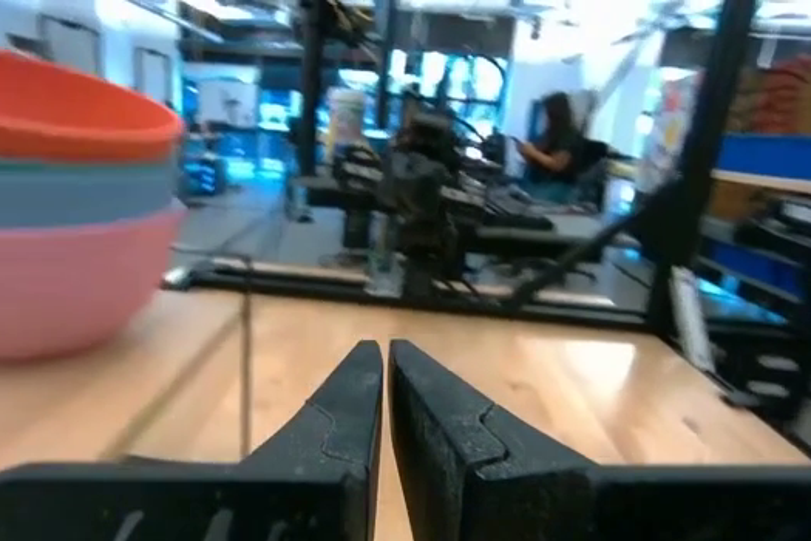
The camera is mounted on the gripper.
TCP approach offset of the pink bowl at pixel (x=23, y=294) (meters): 0.08
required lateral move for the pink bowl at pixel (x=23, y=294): left
